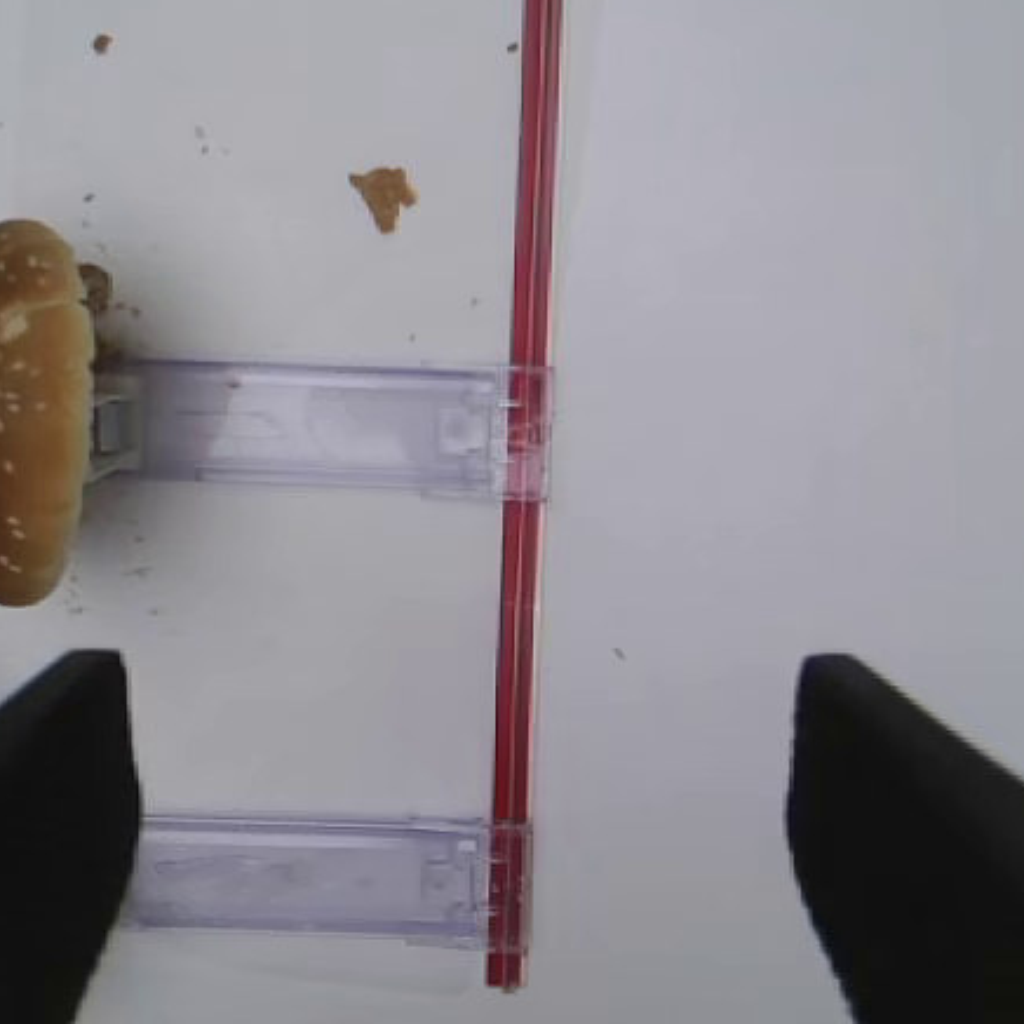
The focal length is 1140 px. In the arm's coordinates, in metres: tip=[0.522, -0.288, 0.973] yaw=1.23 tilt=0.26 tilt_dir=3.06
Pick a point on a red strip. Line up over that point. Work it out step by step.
Red strip: pixel (508, 771)
Going straight down, the gripper lands at: (507, 446)
Offset right in the image ~ 0.001 m
Offset up in the image ~ -0.096 m
Image right, in the arm's axes = (cos(yaw), sin(yaw)) = (cos(1.23), sin(1.23)) = (0.334, 0.942)
Image up, in the arm's axes = (-sin(yaw), cos(yaw)) = (-0.942, 0.334)
Move = offset right * image right + offset up * image up = 0.001 * (0.334, 0.942) + (-0.096) * (-0.942, 0.334) = (0.091, -0.031) m
Target = tip + move = (0.522, -0.288) + (0.091, -0.031) = (0.613, -0.319) m
Distance to move = sqrt(0.091**2 + (-0.031)**2) = 0.096 m
Lined up before moving (within 0.02 m)? 0.096 >= 0.02, so no
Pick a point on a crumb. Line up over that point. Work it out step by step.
Crumb: pixel (388, 191)
Going straight down, the gripper lands at: (507, 446)
Offset right in the image ~ -0.034 m
Offset up in the image ~ 0.071 m
Image right, in the arm's axes = (cos(yaw), sin(yaw)) = (cos(1.23), sin(1.23)) = (0.334, 0.942)
Image up, in the arm's axes = (-sin(yaw), cos(yaw)) = (-0.942, 0.334)
Move = offset right * image right + offset up * image up = -0.034 * (0.334, 0.942) + 0.071 * (-0.942, 0.334) = (-0.078, -0.008) m
Target = tip + move = (0.522, -0.288) + (-0.078, -0.008) = (0.444, -0.296) m
Distance to move = sqrt((-0.078)**2 + (-0.008)**2) = 0.078 m
Lined up before moving (within 0.02 m)? 0.078 >= 0.02, so no
